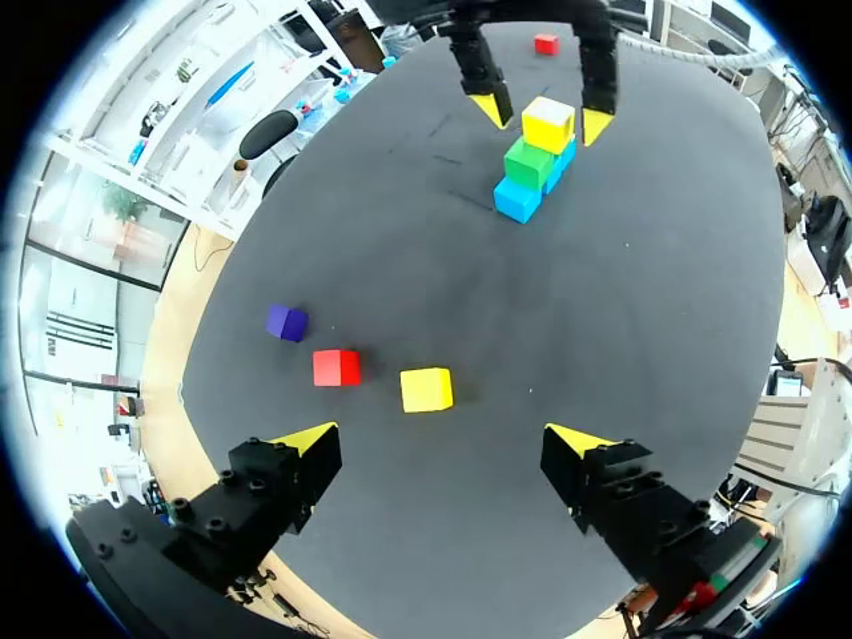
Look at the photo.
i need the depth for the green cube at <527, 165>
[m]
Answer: 0.172 meters
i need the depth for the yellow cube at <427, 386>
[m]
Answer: 0.193 meters
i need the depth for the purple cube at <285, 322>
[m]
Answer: 0.243 meters
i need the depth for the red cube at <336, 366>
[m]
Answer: 0.216 meters
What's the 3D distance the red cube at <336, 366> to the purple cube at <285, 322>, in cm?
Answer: 7.9 centimeters
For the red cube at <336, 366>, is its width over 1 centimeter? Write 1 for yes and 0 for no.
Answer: 1
